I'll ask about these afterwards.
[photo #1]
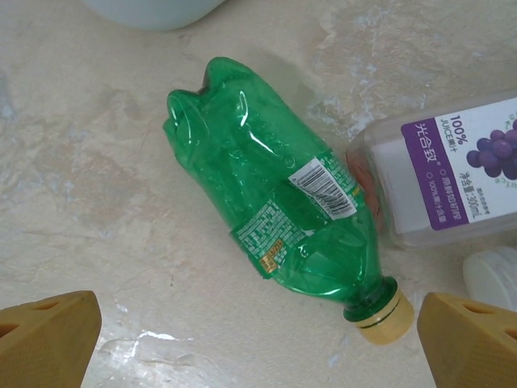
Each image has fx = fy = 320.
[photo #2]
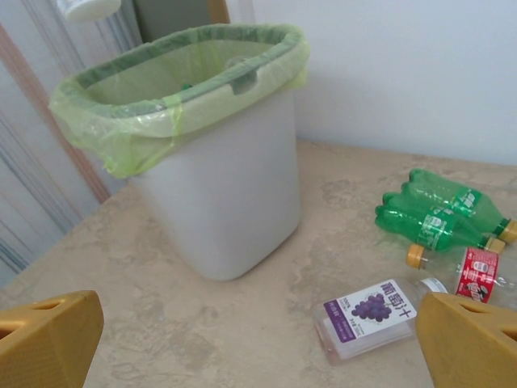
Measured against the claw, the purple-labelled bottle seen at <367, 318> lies right.
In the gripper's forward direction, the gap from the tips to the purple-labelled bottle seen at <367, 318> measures 19.0 centimeters.
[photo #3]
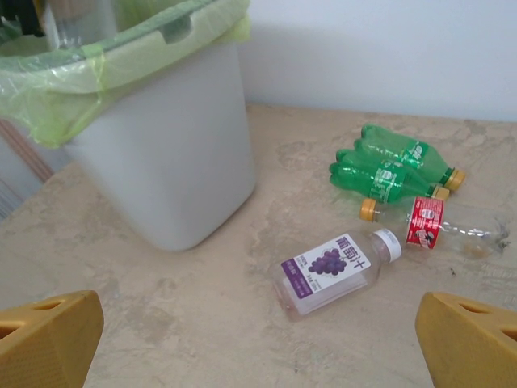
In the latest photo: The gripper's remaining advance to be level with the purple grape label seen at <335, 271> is 21.7 centimeters.
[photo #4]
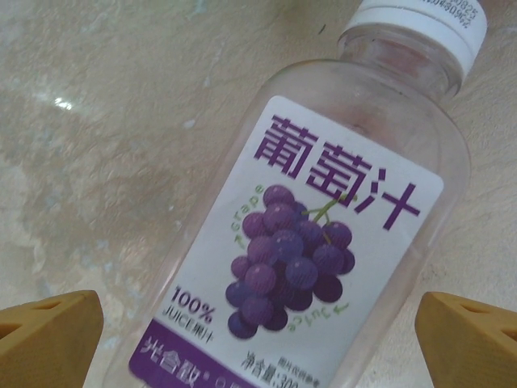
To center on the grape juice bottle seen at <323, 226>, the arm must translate right.
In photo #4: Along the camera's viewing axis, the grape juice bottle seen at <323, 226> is 8.7 centimeters out.
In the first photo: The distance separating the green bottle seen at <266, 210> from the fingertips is 6.5 centimeters.
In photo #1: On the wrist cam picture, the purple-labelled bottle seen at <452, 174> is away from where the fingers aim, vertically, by 1.4 centimeters up.
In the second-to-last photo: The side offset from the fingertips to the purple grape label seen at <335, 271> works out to 8.7 centimeters right.
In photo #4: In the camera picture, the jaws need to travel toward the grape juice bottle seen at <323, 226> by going up.
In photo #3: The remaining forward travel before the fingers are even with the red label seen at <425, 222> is 24.9 centimeters.
